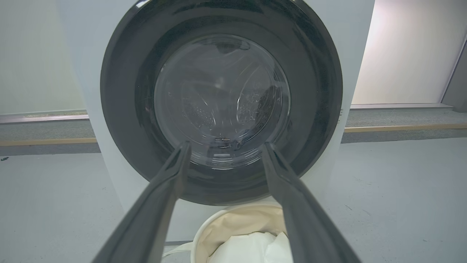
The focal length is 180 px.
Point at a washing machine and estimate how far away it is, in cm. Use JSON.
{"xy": [226, 75], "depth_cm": 39.4}
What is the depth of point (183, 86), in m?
0.400
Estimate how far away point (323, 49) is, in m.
0.324
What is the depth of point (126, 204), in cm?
50.4
